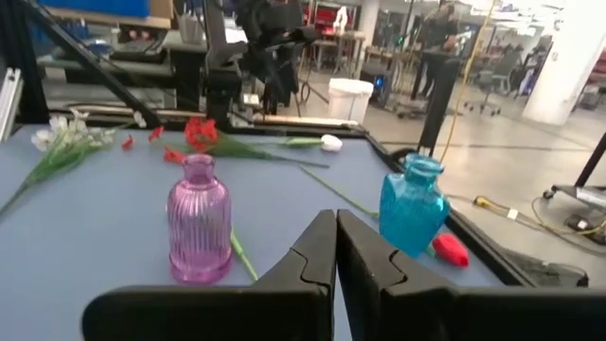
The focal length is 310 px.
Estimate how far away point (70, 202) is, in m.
0.403
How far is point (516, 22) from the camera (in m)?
4.442
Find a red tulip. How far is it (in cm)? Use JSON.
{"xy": [450, 248], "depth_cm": 38.8}
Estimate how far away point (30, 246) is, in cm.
32.7
